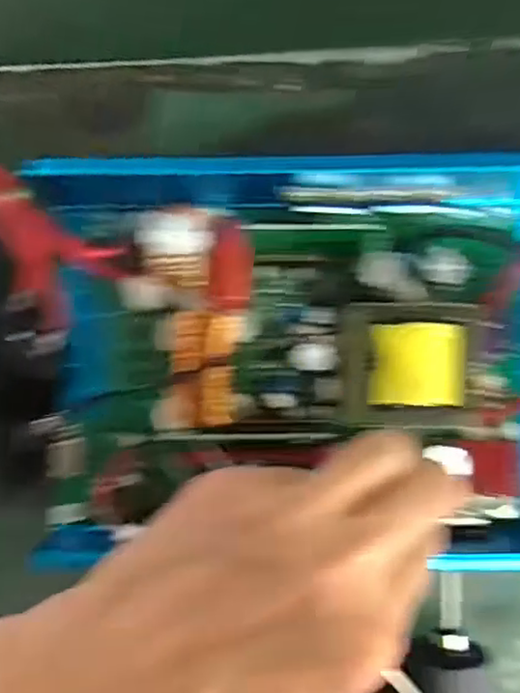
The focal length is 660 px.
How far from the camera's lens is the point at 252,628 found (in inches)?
6.34

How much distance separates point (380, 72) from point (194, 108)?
7.9 cm

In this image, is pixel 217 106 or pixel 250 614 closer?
pixel 250 614

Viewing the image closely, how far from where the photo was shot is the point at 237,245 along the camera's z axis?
0.808 feet

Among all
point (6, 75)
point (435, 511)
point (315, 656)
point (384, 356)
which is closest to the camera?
point (315, 656)

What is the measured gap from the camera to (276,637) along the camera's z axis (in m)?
0.159

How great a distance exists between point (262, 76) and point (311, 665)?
23.3cm

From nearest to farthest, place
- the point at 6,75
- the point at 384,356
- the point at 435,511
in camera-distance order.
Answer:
the point at 435,511
the point at 384,356
the point at 6,75

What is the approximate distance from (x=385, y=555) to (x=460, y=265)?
11.7 centimetres

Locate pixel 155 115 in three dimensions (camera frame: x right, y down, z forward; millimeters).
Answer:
(-45, -96, 289)

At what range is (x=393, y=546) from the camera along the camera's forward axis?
17.9 cm

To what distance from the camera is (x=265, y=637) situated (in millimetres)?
160

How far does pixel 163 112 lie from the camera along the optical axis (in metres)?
0.290

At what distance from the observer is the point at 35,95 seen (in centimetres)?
28.2

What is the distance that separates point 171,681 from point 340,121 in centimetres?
24.5

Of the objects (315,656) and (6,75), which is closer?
(315,656)

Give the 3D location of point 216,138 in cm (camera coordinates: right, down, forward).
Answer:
(-2.0, -8.8, 29.7)

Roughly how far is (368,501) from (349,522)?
0.034 ft

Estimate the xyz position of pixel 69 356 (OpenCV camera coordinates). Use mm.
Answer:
(-76, 4, 260)

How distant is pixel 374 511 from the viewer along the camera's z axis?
7.29 inches

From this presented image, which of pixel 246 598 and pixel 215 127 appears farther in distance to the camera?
pixel 215 127

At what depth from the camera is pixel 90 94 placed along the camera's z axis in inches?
11.23
